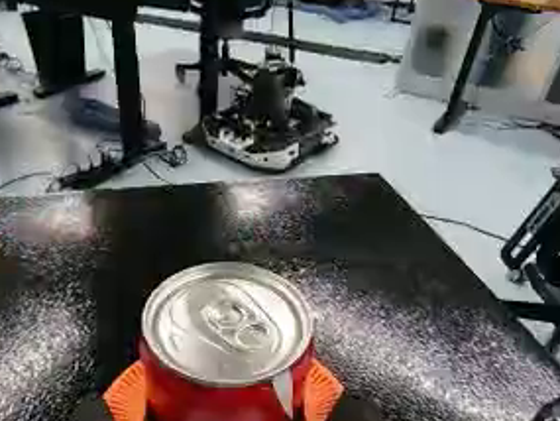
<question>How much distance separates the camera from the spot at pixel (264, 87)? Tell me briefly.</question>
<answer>Estimated at 7.8 feet.</answer>
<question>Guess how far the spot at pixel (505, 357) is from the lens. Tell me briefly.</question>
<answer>Around 1.1 feet.</answer>
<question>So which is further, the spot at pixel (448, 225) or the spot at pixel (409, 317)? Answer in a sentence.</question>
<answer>The spot at pixel (448, 225) is more distant.</answer>
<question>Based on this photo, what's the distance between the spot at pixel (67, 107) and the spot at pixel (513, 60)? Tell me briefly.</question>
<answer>Around 9.0 feet, point to point.</answer>
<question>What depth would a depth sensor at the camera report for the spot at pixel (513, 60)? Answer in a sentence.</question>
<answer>The camera is 10.6 feet from the spot at pixel (513, 60).</answer>
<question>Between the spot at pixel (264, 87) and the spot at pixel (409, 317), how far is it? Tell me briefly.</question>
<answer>Estimated: 7.0 feet.</answer>
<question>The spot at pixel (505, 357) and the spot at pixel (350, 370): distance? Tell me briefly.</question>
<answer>Best guess: 0.4 feet.</answer>
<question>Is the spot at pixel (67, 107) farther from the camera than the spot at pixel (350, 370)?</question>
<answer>Yep</answer>
